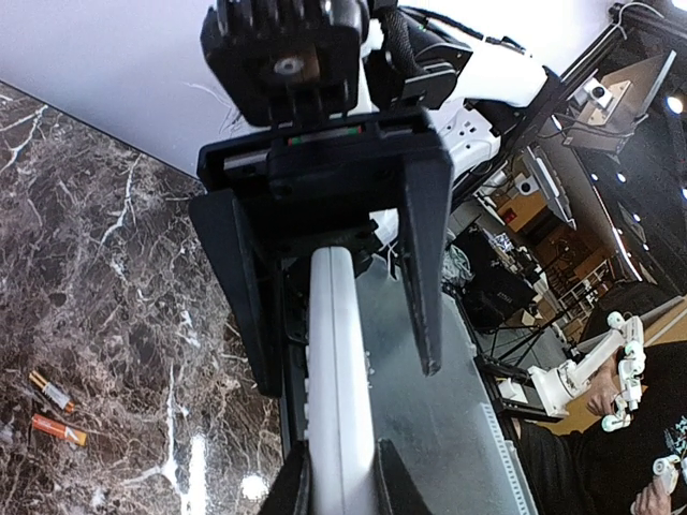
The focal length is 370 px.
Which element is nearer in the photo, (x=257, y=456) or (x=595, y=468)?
(x=257, y=456)

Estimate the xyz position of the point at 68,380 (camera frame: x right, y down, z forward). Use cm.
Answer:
(-21.3, 9.7, 23.0)

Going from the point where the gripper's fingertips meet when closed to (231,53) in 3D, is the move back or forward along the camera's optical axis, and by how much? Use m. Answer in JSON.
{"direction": "back", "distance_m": 0.017}

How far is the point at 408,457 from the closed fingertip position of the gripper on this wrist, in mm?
398

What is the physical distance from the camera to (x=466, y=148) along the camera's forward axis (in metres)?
0.389

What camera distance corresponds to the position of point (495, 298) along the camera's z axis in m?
3.257

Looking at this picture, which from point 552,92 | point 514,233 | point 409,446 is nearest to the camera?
point 552,92

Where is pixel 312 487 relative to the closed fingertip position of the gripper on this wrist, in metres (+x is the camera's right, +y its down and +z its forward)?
(-0.007, -0.002, -0.019)

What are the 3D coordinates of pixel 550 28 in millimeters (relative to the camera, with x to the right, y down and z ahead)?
(383, -410, 488)

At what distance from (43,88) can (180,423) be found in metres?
0.551

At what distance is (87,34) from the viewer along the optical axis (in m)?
0.392

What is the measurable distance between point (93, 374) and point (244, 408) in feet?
0.482

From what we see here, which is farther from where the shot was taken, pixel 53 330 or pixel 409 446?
pixel 409 446

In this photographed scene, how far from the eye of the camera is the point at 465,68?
239mm

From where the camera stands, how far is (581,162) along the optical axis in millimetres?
5088

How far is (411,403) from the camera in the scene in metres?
0.506

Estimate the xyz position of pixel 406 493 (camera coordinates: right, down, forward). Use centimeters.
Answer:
(1.5, 4.8, 6.4)

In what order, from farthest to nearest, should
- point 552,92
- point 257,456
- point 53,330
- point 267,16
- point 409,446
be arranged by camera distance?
point 409,446 > point 552,92 > point 257,456 > point 53,330 > point 267,16

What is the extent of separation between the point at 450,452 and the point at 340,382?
1.627ft

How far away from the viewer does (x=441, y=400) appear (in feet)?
1.837

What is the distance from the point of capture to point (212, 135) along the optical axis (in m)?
0.548

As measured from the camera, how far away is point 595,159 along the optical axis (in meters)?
4.832

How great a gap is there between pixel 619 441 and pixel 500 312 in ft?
8.717

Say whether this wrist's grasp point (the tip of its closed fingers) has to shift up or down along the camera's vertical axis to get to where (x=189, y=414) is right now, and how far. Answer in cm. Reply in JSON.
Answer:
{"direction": "down", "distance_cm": 8.4}

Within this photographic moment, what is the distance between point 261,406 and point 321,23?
0.348m

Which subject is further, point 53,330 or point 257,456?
point 257,456

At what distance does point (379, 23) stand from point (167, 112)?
1.456ft
